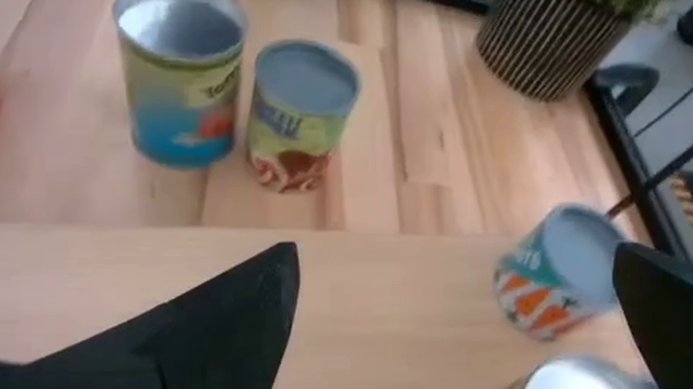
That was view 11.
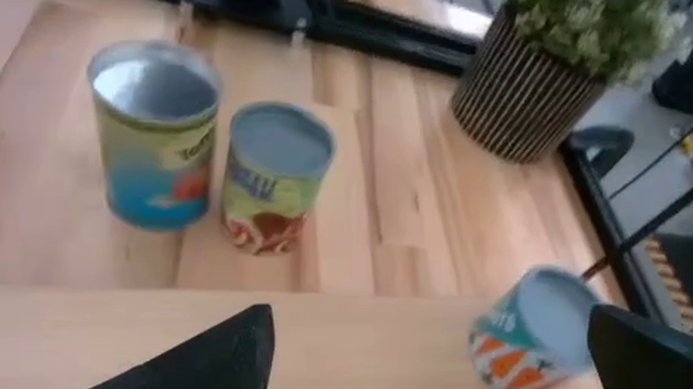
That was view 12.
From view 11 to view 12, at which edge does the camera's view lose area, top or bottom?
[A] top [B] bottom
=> B
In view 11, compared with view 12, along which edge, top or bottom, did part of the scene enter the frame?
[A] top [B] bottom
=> B
